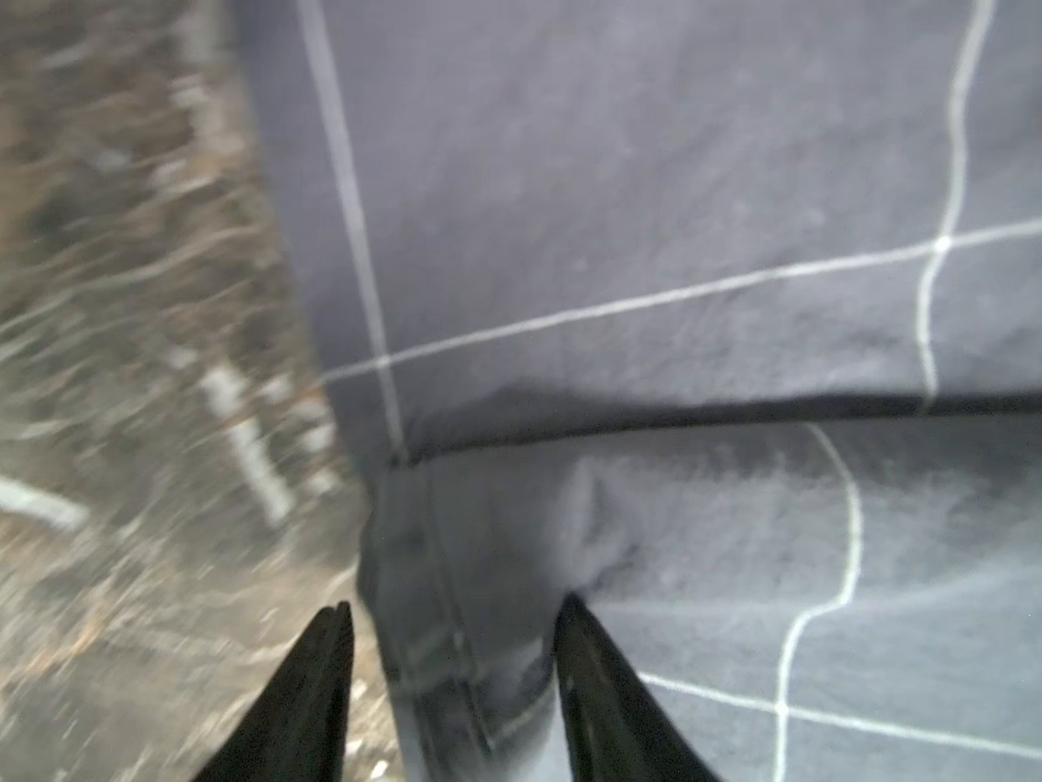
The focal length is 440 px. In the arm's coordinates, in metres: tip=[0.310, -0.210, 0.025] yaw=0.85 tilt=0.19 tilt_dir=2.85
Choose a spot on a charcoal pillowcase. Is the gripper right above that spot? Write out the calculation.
Charcoal pillowcase: at (654, 204)
Going straight down, the gripper lands at: (466, 588)
Error right in the image ≈ 0.031 m
Error up in the image ≈ 0.082 m
Image right, in the arm's axes = (cos(yaw), sin(yaw)) = (cos(0.85), sin(0.85)) = (0.660, 0.751)
Image up, in the arm's axes = (-sin(yaw), cos(yaw)) = (-0.751, 0.660)
Move = error right × image right + error up × image up = 0.031 × (0.660, 0.751) + 0.082 × (-0.751, 0.660) = (-0.041, 0.077) m
Goal = tip + move = (0.310, -0.210) + (-0.041, 0.077) = (0.269, -0.133) m
Distance to move = √((-0.041)² + 0.077²) = 0.087 m
Lined up (within 0.02 m)? 0.087 ≥ 0.02, so no
